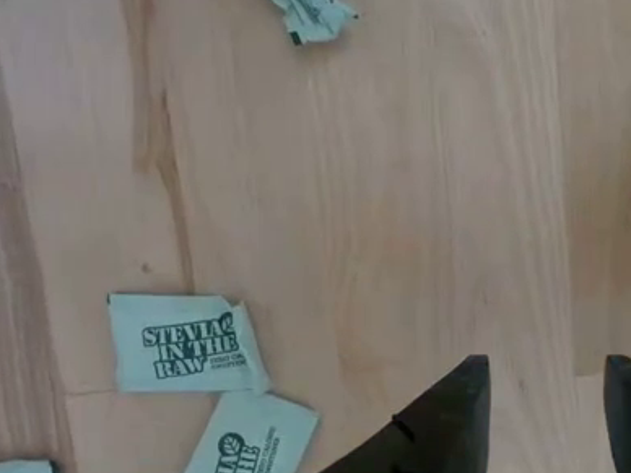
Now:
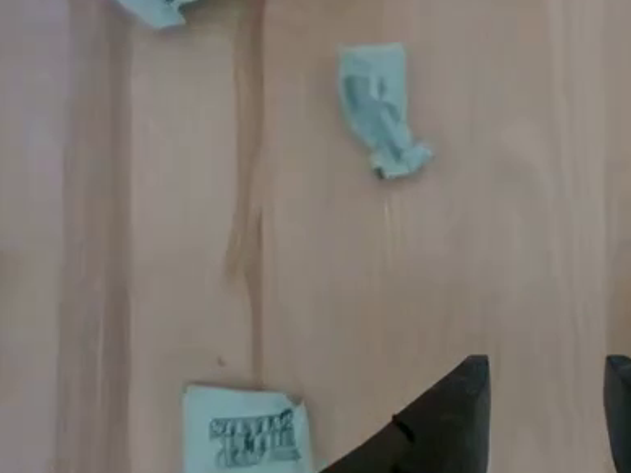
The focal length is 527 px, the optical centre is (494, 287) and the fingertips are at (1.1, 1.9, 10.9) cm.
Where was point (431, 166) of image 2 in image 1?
[357, 30]
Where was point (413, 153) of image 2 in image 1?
[332, 13]
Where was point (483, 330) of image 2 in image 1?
[434, 225]
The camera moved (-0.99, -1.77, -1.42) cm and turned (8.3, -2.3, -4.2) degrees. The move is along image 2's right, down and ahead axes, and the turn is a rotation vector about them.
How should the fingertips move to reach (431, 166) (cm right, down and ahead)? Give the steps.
Same point in image 1: (357, 30)
Lens distortion: small
Without the rotation = (357, 30) rotated by (-8.3, 2.3, 4.2) degrees = (402, 113)
Parallax in y = 113 − 166 = -53 px
Pixels from centre = 113 − 287 = -174 px
Depth = (focal length × move down − pixels from centre × move ahead) ÷ parallax = (527 × (-1.77) − (-174) × (-1.42)) ÷ (-53) = (-932.79 − 247.08) ÷ (-53) = -1179.87 ÷ (-53) = 22.3 cm
Right of the camera = (x − centre x) × depth ÷ focal length = (431 − 494) × 22.3 ÷ 527 = -2.7 cm
Down from the camera = (y − centre y) × depth ÷ focal length = (166 − 287) × 22.3 ÷ 527 = -5.1 cm
Offset = (right, down, depth) − fingertips = (-2.7, -5.1, 22.3) − (1.1, 1.9, 10.9) = (-3.8, -7.0, 11.4) cm
If I closed now, would that point be between the fingertips? no
